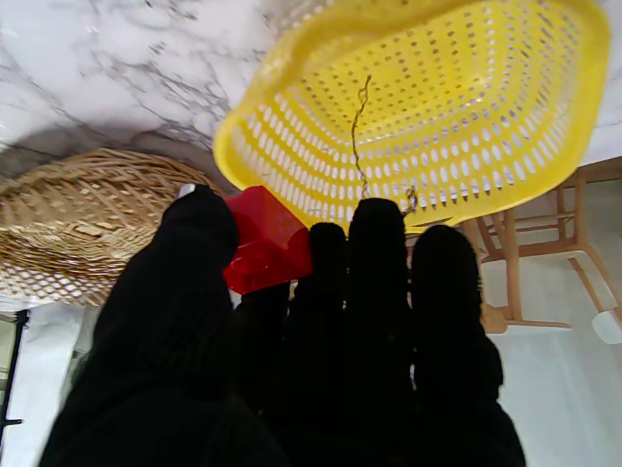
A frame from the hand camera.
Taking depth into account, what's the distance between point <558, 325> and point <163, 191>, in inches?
23.8 inches
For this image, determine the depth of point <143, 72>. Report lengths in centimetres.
20.8 centimetres
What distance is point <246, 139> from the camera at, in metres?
0.188 metres
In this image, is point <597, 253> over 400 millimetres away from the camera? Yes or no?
Yes
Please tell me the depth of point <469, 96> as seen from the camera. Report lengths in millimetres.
228 millimetres
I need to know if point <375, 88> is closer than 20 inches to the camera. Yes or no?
Yes
